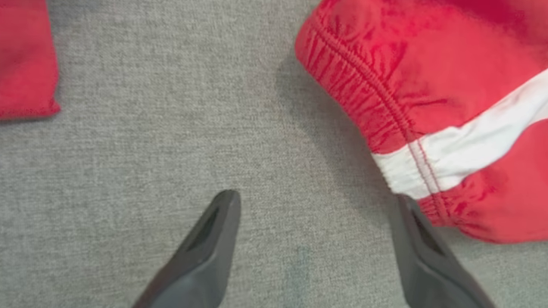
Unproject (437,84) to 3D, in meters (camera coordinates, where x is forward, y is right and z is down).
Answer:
(0.129, 0.057, -0.024)

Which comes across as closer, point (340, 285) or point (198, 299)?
point (198, 299)

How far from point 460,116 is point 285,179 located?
0.231 ft

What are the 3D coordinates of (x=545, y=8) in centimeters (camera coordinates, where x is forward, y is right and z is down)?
(13.6, 10.3, -5.6)

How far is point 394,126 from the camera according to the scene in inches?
5.12

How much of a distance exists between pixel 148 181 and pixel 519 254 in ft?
0.65

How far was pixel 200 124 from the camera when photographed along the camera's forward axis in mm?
145

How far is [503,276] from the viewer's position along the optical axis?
190 mm

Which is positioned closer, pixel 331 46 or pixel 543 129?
pixel 331 46

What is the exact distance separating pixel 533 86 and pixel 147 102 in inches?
6.08

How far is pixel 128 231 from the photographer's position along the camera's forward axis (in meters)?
0.13

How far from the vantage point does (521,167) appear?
0.482ft

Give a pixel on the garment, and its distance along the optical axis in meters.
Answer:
(496, 76), 0.141 meters

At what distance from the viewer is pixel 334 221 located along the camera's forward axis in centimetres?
15.6

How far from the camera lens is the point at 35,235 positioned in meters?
0.12

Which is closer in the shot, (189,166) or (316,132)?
(189,166)

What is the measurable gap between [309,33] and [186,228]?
0.08m

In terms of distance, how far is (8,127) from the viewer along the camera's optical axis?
0.403 feet
